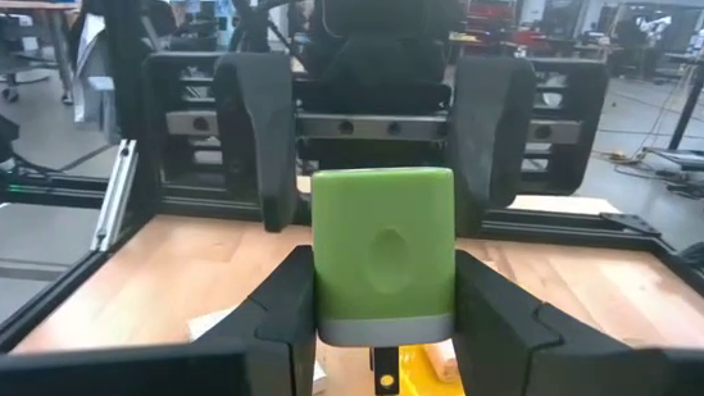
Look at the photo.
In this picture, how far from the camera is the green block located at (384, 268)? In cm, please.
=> ~8.3 cm
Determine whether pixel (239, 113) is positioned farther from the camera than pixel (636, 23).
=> No
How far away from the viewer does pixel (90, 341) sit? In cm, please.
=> ~36.4 cm
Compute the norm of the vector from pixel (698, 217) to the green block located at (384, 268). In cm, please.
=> ~380.6 cm
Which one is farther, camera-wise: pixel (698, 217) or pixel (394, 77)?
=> Pixel (698, 217)
